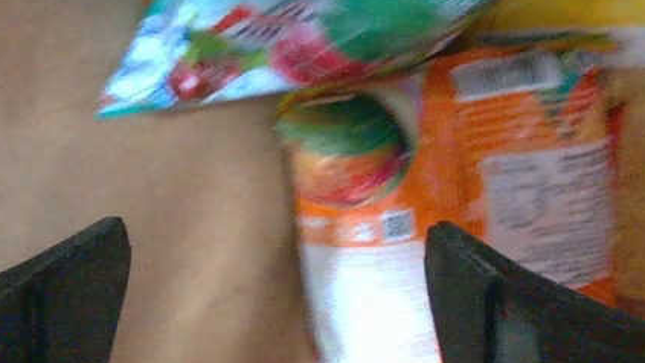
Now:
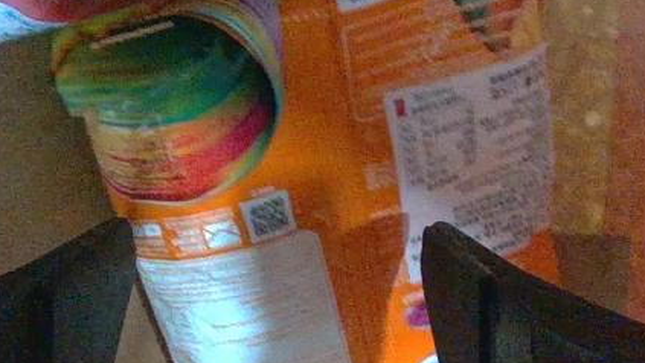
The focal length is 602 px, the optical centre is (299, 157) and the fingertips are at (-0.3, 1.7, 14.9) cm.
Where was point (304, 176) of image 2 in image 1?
[423, 202]
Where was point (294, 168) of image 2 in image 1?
[417, 196]
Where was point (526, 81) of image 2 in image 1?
[590, 163]
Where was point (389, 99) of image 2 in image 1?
[487, 161]
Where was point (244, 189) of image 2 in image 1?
[383, 205]
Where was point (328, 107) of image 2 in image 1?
[445, 160]
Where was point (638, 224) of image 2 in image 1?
out of view
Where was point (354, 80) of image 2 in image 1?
[464, 145]
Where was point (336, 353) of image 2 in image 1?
[430, 336]
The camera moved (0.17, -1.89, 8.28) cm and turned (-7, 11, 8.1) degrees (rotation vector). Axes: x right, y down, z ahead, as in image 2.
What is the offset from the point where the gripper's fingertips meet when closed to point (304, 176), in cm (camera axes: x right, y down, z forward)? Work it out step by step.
In image 1: (423, 202)
Lens distortion: small
Without the rotation = (423, 202) rotated by (7, -11, -8.1) degrees = (306, 119)
Disparity in y = 119 - 176 = -57 px
Pixels from centre = 119 - 157 = -38 px
Depth = (focal length × move down - pixels from centre × move ahead) / disparity = (602 × (-1.89) - (-38) × 8.28) / (-57) = (-1137.78 - (-314.64)) / (-57) = -823.14 / (-57) = 14.4 cm
Right of the camera = (x - centre x) × depth / focal length = (304 - 299) × 14.4 / 602 = 0.1 cm
Down from the camera = (y - centre y) × depth / focal length = (176 - 157) × 14.4 / 602 = 0.5 cm
Offset = (right, down, depth) - fingertips = (0.1, 0.5, 14.4) - (-0.3, 1.7, 14.9) = (0.4, -1.2, -0.5) cm
Would the fingertips close on that exact spot? maybe
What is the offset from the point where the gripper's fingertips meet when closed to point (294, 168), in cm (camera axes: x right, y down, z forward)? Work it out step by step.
In image 1: (417, 196)
Lens distortion: small
Without the rotation = (417, 196) rotated by (7, -11, -8.1) degrees = (299, 114)
Disparity in y = 114 - 168 = -54 px
Pixels from centre = 114 - 157 = -43 px
Depth = (focal length × move down - pixels from centre × move ahead) / disparity = (602 × (-1.89) - (-43) × 8.28) / (-54) = (-1137.78 - (-356.04)) / (-54) = -781.74 / (-54) = 14.5 cm
Right of the camera = (x - centre x) × depth / focal length = (294 - 299) × 14.5 / 602 = -0.1 cm
Down from the camera = (y - centre y) × depth / focal length = (168 - 157) × 14.5 / 602 = 0.3 cm
Offset = (right, down, depth) - fingertips = (-0.1, 0.3, 14.5) - (-0.3, 1.7, 14.9) = (0.2, -1.4, -0.4) cm
Would the fingertips close on that exact spot? maybe
